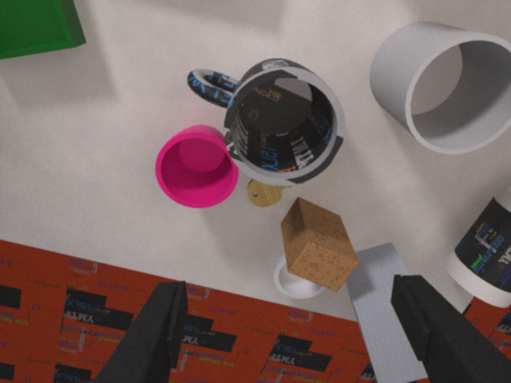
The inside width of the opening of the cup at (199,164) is 2.0 inches.
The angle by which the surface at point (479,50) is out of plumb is 0°.
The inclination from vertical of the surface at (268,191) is 90°.
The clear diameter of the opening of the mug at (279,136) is 2.4 inches.
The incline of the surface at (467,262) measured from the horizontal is 72°.
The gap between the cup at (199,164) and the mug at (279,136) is 0.2 inches.
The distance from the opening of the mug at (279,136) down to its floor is 2.7 inches.
